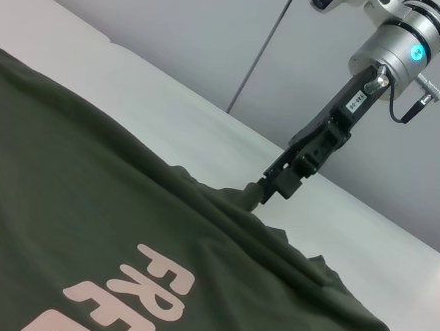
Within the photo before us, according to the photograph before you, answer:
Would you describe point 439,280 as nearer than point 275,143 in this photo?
Yes

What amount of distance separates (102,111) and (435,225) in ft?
1.663

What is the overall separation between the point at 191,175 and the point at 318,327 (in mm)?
214

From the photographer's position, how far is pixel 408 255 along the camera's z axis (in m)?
0.736

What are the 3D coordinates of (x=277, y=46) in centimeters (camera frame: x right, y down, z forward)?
(8.2, -17.2, 87.2)

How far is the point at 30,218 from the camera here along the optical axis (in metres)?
0.386

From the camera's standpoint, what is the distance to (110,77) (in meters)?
0.749

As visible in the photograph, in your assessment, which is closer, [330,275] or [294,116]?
[330,275]

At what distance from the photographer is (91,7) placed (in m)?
0.950

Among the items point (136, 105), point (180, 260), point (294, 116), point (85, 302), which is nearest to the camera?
point (85, 302)

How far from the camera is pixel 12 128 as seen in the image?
18.95 inches

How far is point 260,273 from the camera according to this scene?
0.466 m

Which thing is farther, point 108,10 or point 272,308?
point 108,10

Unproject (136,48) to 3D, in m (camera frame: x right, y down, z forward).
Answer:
(-0.129, -0.180, 0.938)

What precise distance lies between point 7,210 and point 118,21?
0.612 meters

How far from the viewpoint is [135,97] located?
0.730m

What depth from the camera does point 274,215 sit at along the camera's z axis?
2.039 feet

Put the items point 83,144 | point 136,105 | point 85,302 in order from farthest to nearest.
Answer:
point 136,105, point 83,144, point 85,302

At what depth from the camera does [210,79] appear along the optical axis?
910 millimetres

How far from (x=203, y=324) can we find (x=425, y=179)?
54.8 centimetres

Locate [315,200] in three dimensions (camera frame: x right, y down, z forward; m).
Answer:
(0.117, 0.043, 0.741)

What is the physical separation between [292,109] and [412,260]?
277 millimetres

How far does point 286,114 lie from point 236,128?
0.089 m
